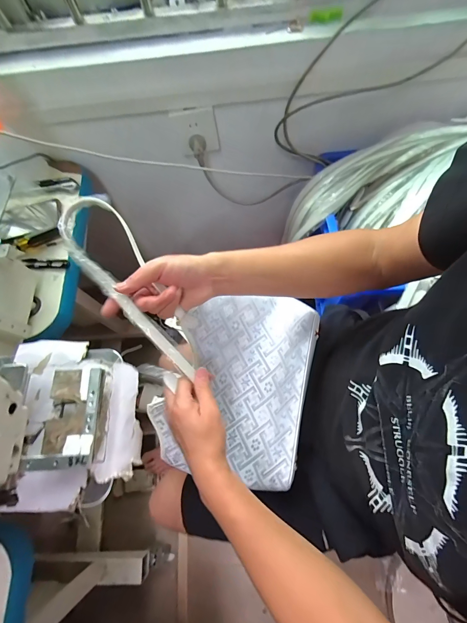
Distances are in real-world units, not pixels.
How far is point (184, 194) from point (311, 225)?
1.257ft

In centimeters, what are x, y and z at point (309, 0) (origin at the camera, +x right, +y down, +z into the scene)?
(12.2, -49.4, 45.7)

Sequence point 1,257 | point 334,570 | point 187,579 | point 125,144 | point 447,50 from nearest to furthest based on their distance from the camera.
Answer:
point 334,570 < point 1,257 < point 447,50 < point 125,144 < point 187,579

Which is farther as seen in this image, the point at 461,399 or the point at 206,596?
the point at 206,596

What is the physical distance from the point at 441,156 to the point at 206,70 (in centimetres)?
46.3

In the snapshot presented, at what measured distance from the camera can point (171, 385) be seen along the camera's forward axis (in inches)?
16.58

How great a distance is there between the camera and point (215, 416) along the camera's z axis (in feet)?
1.275

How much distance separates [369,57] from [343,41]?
52 millimetres

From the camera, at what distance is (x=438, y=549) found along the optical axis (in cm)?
21.6

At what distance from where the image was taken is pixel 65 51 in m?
0.490

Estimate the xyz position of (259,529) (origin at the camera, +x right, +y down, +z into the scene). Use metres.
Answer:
(0.028, 0.240, 0.317)

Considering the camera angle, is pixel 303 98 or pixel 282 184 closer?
pixel 303 98

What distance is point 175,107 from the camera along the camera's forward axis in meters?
0.542

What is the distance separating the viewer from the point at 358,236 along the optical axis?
385mm

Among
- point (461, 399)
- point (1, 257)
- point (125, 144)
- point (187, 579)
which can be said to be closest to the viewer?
point (461, 399)

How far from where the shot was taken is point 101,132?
59.9cm

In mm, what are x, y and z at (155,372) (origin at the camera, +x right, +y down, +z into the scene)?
(-129, 100, 476)

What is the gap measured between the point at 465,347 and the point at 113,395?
1.146 ft

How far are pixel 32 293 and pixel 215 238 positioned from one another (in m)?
0.584

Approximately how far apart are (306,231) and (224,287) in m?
0.325

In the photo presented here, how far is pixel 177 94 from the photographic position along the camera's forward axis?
524 mm

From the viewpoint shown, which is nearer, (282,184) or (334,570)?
(334,570)

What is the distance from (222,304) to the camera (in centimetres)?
50.1
